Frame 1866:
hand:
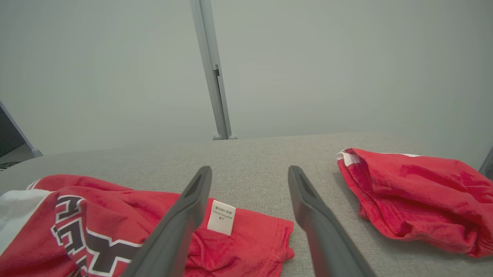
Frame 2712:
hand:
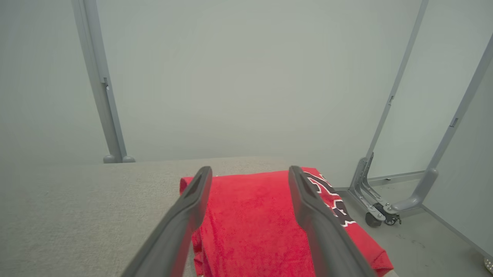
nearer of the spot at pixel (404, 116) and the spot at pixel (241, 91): The spot at pixel (241, 91).
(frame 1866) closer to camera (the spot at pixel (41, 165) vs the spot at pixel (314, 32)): The spot at pixel (41, 165).
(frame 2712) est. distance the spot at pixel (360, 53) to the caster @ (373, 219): 643 mm.
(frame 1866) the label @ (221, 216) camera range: 186 mm.
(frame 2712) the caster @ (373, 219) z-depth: 768 mm.
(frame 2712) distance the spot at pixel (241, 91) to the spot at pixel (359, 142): 554 mm.
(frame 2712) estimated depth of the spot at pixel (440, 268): 615 mm.
